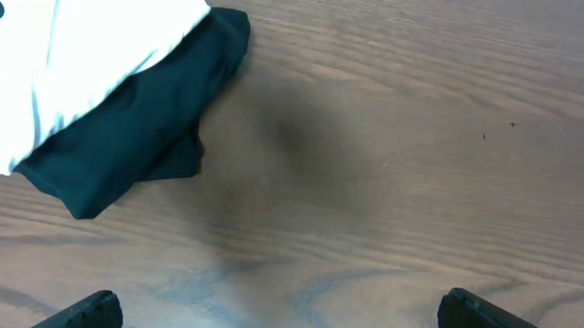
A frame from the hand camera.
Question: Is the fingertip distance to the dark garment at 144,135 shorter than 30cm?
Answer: yes

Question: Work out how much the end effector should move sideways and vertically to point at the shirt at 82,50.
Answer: Go 12cm left and 6cm up.

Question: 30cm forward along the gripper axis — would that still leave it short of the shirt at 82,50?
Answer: no

